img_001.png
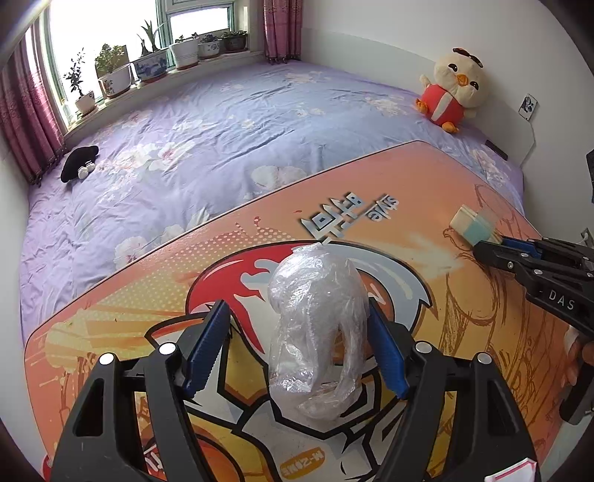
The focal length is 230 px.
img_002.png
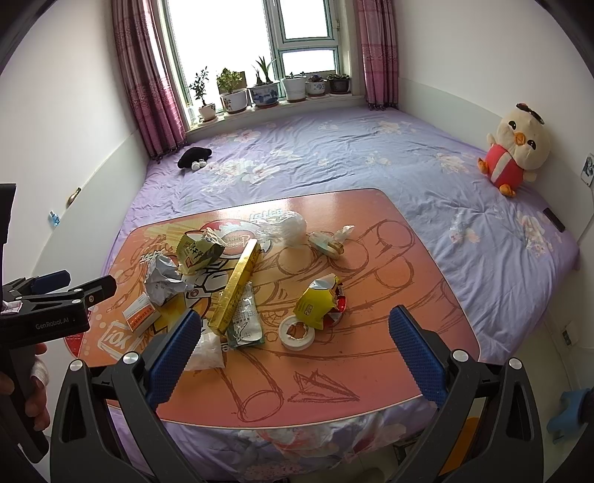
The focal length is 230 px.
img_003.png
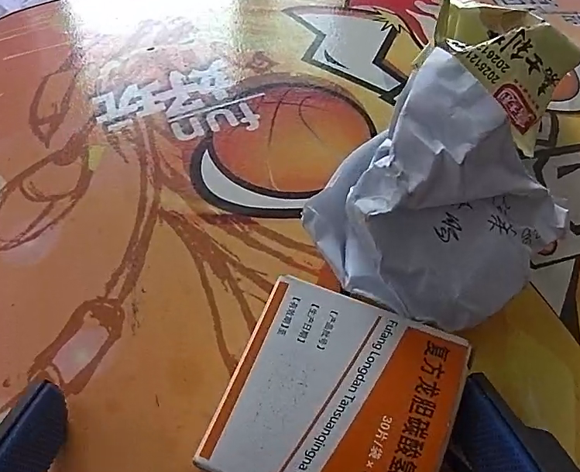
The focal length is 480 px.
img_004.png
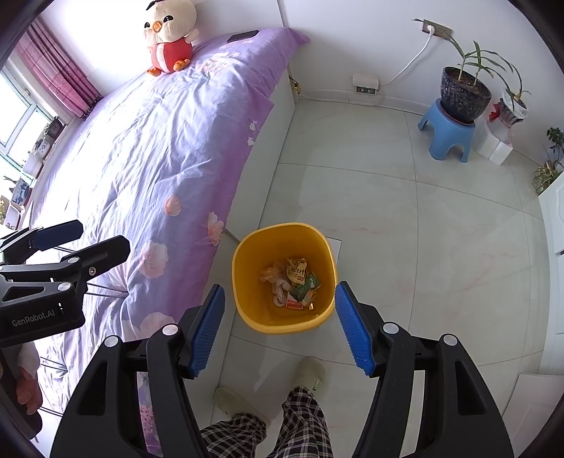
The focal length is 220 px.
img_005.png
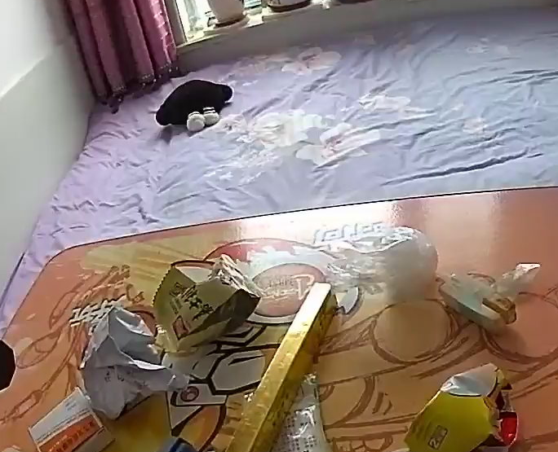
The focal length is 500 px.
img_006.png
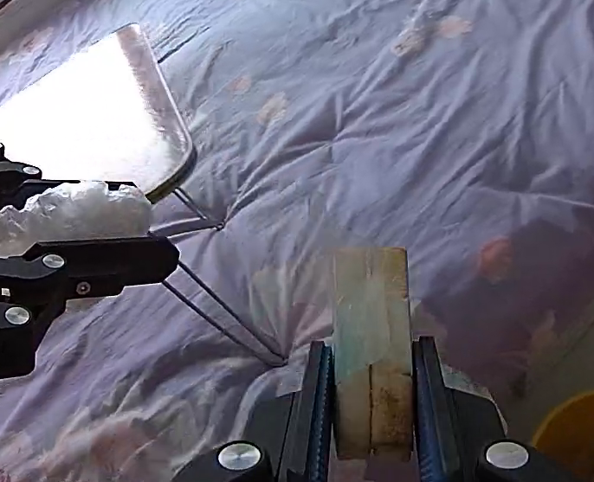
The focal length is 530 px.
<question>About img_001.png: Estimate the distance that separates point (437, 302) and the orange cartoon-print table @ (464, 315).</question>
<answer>Straight line: 2.6 cm.</answer>
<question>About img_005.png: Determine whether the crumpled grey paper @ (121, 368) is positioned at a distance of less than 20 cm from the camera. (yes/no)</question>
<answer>no</answer>
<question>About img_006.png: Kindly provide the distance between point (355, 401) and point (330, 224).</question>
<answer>Roughly 48.9 cm.</answer>
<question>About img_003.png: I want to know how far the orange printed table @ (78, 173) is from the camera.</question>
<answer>The camera is 15.3 cm from the orange printed table @ (78, 173).</answer>
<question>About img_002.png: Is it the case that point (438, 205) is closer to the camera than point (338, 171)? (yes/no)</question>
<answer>yes</answer>
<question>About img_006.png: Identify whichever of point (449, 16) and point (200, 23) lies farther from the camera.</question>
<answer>I'd go with point (200, 23).</answer>
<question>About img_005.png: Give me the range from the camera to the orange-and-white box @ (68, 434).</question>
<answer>Its depth is about 28.7 cm.</answer>
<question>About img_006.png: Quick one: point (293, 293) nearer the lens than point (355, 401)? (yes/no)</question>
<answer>no</answer>
